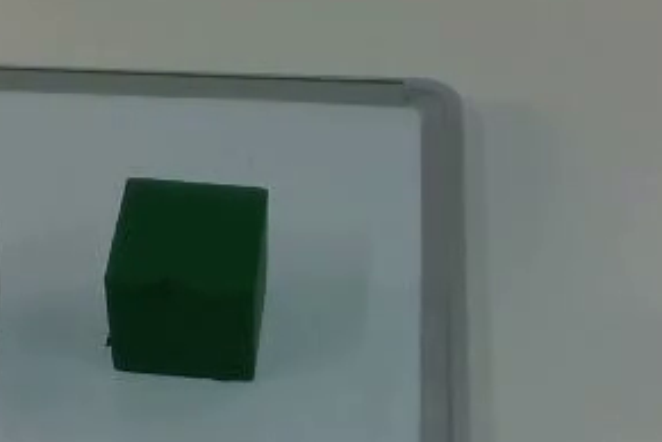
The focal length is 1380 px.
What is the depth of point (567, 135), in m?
0.572
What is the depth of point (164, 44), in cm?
62.2
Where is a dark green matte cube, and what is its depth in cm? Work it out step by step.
Position in the image: (187, 279)
Edge pixels: (177, 377), (193, 184)
Size in pixels = sqrt((193 - 177)^2 + (377 - 184)^2) = 194 px
True size ≈ 6.7 cm
Depth = focal length * true size / size in pixels = 1380 * 6.7 / 194 = 47.7 cm
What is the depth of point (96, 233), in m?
0.537
